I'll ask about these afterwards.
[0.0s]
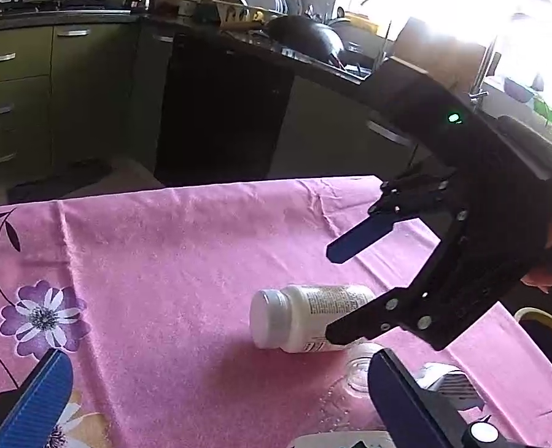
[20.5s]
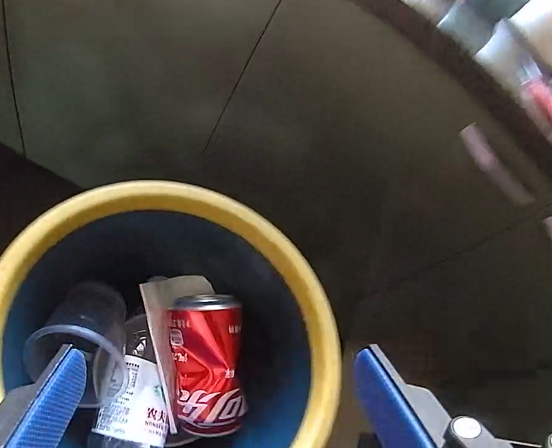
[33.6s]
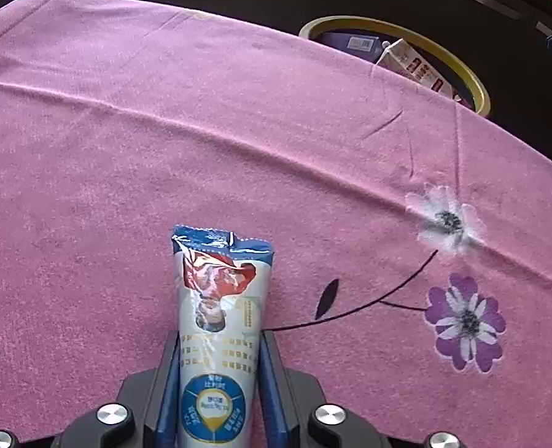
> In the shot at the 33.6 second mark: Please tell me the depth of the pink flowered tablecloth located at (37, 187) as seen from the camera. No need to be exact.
16 cm
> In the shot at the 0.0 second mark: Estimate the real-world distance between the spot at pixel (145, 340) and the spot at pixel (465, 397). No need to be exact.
22 cm
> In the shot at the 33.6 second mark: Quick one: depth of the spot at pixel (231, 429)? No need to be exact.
9 cm
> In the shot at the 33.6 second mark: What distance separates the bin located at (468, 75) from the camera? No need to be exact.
41 cm
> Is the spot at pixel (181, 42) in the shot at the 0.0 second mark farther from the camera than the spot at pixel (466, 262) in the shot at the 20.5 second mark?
Yes
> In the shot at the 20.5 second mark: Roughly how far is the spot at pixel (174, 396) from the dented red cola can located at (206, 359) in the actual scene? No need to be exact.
5 cm
